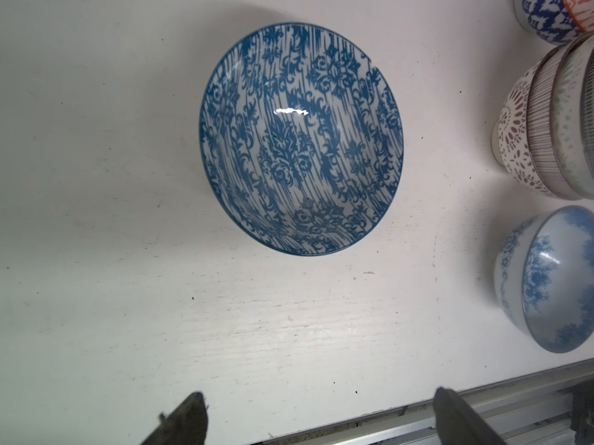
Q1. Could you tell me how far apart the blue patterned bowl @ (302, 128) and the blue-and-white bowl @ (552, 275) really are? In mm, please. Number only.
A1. 285

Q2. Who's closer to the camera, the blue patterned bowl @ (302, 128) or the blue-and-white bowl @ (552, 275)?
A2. blue patterned bowl

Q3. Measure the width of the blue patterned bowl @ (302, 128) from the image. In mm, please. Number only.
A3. 117

